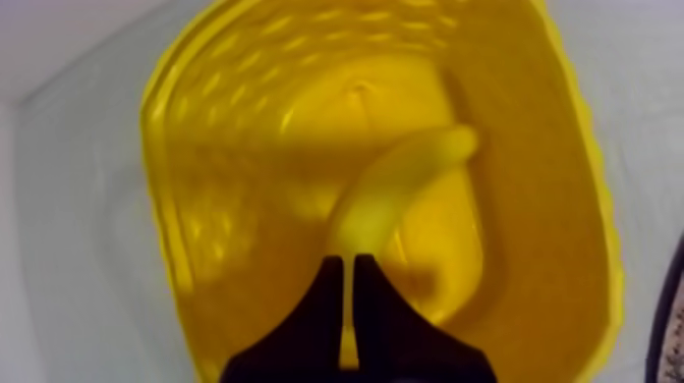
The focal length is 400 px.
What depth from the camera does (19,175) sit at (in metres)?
0.360

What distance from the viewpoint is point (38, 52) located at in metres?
0.330

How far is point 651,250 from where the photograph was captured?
8.66 inches

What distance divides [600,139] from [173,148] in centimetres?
27.9

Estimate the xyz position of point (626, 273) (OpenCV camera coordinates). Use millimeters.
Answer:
(203, 56, 222)

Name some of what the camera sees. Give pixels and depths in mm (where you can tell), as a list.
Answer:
- banana [402,178]
- basket [224,204]: 226 mm

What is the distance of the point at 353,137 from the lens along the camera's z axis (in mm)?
250

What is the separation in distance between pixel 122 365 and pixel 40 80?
0.334 meters

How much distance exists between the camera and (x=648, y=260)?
220 millimetres

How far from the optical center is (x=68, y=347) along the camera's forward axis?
332mm

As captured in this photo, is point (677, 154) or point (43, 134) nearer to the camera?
point (677, 154)

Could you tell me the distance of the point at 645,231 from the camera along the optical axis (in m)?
0.222

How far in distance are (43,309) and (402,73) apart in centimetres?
44.9

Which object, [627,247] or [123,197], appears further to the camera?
[123,197]

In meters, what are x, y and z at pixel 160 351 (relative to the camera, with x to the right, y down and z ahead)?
(-0.160, 0.139, 0.302)

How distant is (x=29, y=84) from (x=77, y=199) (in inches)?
7.16

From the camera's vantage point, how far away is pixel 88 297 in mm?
325

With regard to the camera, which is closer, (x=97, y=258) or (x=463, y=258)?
(x=463, y=258)
